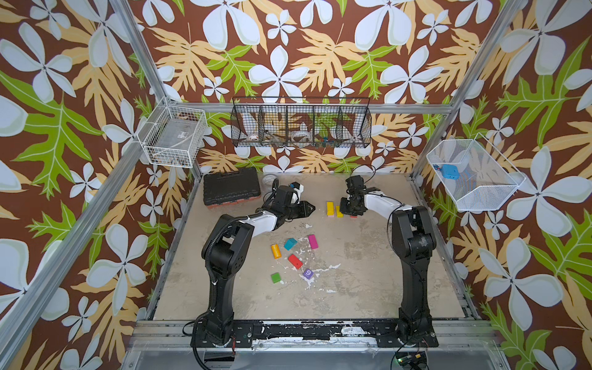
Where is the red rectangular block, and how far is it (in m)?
(293, 258), 0.931 m
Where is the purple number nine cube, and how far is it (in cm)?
(308, 273), 87.6 cm
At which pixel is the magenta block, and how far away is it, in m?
(311, 238), 0.977 m
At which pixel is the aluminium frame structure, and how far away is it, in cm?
(135, 355), 72.8 cm
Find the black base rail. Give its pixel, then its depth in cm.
(251, 334), 75.4 cm
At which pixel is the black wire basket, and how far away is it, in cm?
(270, 121), 99.8 cm
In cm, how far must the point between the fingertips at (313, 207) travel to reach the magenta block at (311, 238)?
13.2
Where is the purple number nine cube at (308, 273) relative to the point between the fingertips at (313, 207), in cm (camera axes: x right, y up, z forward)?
-2.9, -25.1, -10.0
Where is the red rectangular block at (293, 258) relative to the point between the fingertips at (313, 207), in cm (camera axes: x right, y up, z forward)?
-8.9, -20.8, -4.5
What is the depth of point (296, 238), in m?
0.989
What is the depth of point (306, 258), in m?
0.929
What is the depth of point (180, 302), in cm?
83.1
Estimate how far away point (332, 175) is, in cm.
123.6
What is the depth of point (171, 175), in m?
1.017
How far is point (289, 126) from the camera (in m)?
1.007
